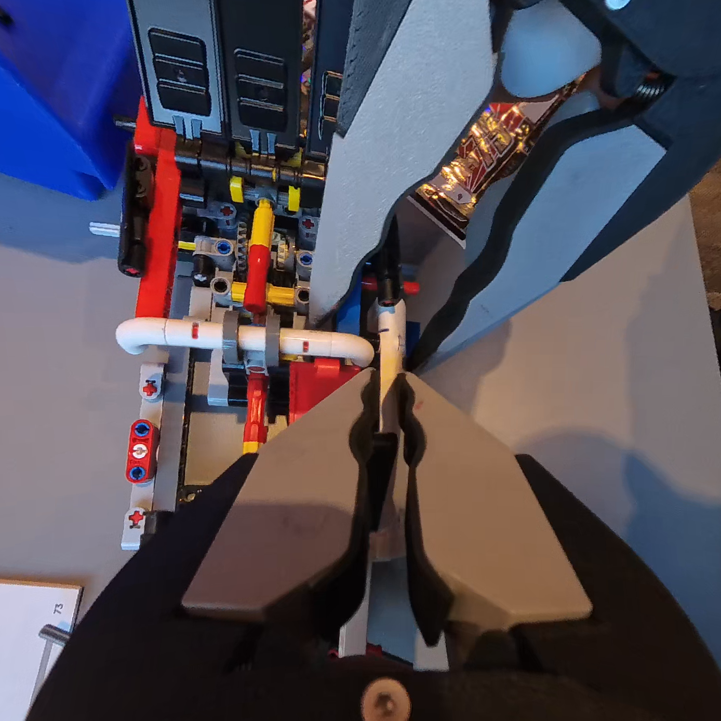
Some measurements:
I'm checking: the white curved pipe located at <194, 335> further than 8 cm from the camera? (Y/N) Y
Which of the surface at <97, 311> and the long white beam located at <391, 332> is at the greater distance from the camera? the surface at <97, 311>
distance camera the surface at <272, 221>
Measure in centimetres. roughly 16.9 cm
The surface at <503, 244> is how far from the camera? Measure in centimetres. roughly 13.2 cm
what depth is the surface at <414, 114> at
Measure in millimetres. roughly 113 mm
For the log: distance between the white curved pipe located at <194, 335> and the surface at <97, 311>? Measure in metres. roughly 0.086 m
